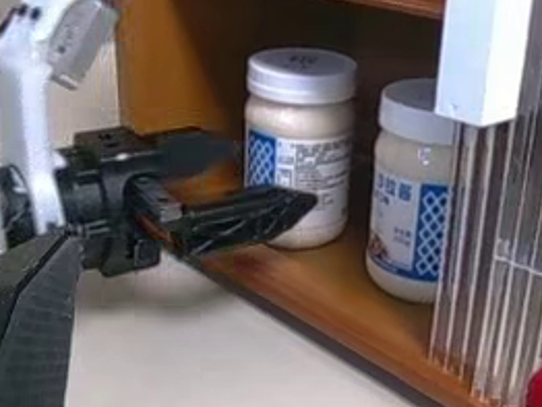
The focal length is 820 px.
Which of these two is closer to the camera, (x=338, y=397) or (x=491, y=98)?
(x=491, y=98)

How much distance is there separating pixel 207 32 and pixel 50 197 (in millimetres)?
148

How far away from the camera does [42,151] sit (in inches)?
12.45

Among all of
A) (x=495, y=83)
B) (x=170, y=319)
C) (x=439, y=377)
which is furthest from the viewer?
(x=170, y=319)

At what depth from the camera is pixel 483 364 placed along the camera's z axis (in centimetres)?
29.7

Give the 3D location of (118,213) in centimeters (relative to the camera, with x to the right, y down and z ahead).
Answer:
(-6.3, 0.4, 33.7)

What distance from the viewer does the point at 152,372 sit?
349mm

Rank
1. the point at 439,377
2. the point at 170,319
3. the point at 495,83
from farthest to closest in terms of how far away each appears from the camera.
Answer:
1. the point at 170,319
2. the point at 439,377
3. the point at 495,83

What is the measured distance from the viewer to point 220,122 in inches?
17.63

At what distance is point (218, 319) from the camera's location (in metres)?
0.388

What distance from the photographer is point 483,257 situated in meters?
0.286

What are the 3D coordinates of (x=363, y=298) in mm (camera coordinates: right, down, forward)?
(41, 42, 364)

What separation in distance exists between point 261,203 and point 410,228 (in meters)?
0.064

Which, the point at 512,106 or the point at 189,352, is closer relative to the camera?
the point at 512,106

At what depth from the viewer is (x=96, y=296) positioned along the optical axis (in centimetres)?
40.6

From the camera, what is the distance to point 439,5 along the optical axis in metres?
0.274

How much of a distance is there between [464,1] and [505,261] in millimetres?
90

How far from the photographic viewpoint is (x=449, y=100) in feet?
0.832

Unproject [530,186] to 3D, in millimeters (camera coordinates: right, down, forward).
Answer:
(83, -5, 264)

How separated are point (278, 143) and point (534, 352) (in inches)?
5.92

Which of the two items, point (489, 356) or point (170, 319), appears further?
point (170, 319)

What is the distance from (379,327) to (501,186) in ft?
0.311

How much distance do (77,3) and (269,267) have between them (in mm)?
152
